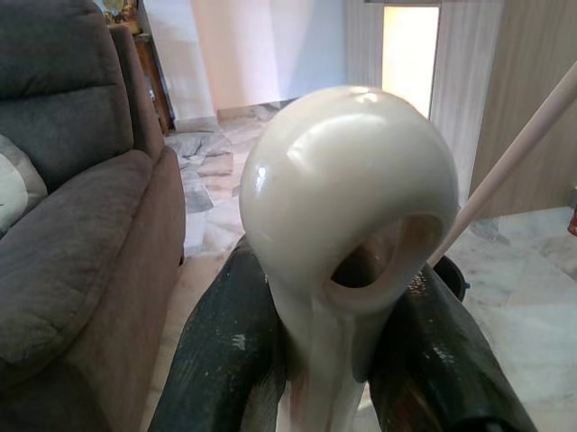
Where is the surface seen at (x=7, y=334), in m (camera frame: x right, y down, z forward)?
(-0.370, 0.155, 0.477)

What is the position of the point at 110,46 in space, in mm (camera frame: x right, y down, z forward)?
(-475, -444, 954)

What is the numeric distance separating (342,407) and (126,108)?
1085 mm

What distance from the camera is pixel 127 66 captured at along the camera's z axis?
1.04 metres

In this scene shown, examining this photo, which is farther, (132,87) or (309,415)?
(132,87)

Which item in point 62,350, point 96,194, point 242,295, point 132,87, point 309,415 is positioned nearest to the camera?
point 242,295

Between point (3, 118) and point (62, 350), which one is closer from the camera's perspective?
point (62, 350)

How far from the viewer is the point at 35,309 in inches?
20.07

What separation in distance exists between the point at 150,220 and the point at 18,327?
0.48m

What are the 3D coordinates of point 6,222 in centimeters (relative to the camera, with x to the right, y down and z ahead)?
(-65.3, 1.7, 83.6)

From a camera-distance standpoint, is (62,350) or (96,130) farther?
(96,130)

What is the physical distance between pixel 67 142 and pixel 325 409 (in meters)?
1.04

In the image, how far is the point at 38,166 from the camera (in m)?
0.91

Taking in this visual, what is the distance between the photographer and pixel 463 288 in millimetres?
888

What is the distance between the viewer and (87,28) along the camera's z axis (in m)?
0.90

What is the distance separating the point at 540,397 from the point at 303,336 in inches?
44.15

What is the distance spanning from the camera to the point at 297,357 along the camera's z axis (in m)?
0.07

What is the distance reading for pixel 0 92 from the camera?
2.911 feet

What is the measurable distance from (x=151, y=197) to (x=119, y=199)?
0.474 ft

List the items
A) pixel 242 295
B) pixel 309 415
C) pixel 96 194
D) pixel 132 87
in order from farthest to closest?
pixel 132 87, pixel 96 194, pixel 309 415, pixel 242 295

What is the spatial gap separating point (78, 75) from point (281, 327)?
1062mm

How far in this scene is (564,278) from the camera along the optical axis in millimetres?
1231

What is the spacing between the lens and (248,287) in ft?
0.21
